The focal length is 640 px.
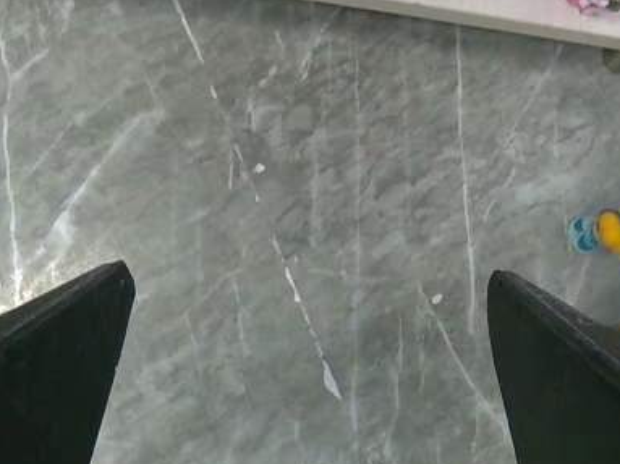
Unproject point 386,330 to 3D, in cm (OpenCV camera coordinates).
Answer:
(4.9, 6.3, 40.6)

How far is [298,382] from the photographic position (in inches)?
15.40

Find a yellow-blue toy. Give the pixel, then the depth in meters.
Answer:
(609, 230), 0.397 meters

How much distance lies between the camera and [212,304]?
386 millimetres

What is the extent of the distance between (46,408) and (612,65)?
18.49 inches

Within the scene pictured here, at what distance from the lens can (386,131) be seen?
0.42 m

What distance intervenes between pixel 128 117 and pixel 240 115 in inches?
2.69

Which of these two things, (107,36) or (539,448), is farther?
(107,36)

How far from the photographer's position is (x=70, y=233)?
375 millimetres

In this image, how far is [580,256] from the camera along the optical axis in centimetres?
44.0

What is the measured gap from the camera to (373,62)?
426mm

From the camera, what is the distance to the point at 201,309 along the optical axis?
1.262 feet

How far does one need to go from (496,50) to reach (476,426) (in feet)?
0.85

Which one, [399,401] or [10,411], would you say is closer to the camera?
[10,411]

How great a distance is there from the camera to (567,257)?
438 millimetres

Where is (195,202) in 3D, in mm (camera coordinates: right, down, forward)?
(-70, -18, 391)

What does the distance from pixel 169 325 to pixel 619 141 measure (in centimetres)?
34.5

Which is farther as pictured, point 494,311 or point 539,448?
point 494,311
